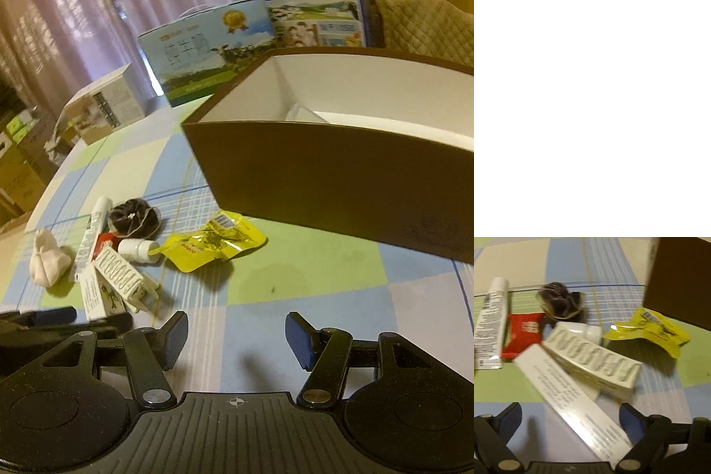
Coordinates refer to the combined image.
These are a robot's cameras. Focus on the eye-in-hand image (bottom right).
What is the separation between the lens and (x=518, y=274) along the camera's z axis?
30.4 cm

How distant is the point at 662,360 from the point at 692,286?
9.8cm

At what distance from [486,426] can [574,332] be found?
0.144 meters

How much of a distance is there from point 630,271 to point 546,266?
0.465ft

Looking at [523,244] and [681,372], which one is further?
[523,244]

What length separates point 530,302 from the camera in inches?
10.56

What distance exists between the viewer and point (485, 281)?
0.291m

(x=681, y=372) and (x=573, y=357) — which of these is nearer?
(x=573, y=357)

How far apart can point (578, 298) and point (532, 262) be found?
0.161 m

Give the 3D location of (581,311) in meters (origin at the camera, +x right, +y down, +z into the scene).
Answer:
(-0.013, -0.052, 0.239)

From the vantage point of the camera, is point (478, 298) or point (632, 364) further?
point (478, 298)

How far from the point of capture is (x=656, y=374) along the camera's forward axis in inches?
8.55

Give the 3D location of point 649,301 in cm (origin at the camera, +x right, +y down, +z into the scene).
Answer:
(7.6, -7.2, 26.1)

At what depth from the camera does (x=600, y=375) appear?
0.533 feet

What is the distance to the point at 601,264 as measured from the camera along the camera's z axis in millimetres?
332

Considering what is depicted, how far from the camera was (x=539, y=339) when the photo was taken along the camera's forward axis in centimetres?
22.0

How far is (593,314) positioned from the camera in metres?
0.262
